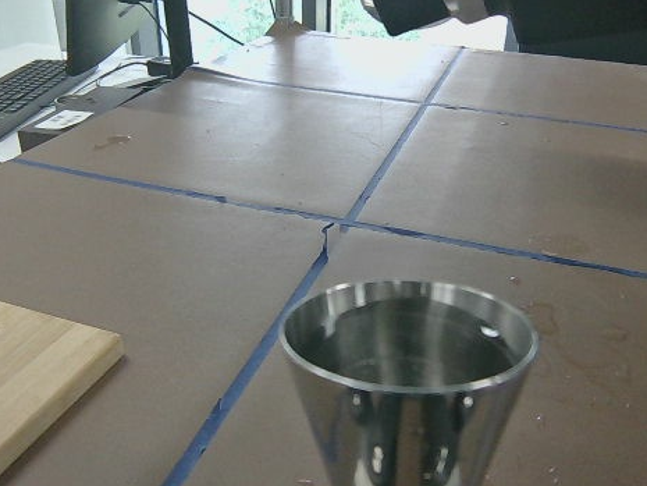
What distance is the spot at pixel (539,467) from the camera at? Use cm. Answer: 37.5 centimeters
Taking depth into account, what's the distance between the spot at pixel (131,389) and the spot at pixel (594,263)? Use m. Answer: 0.398 meters
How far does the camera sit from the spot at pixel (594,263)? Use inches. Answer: 22.3 inches
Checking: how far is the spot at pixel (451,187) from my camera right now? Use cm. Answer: 70.1 centimeters
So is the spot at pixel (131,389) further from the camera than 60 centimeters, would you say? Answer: No
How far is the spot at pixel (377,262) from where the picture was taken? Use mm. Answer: 565 millimeters
